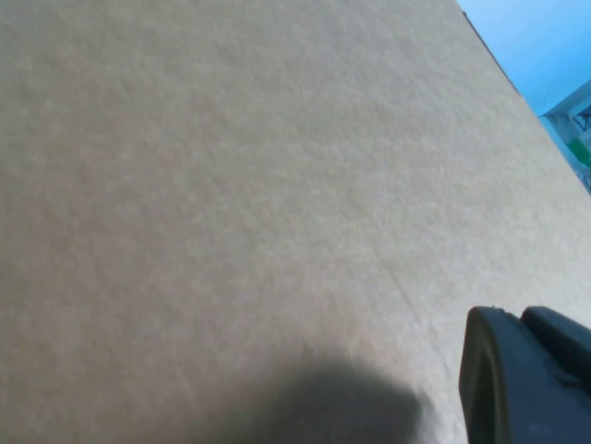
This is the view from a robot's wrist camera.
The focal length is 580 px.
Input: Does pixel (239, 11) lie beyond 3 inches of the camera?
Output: Yes.
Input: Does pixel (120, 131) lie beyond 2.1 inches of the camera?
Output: Yes.
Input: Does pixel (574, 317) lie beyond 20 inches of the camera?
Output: No.
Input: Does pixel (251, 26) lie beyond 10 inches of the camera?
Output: No.
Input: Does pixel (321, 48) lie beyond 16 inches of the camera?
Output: No.
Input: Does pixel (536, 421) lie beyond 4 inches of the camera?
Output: No.
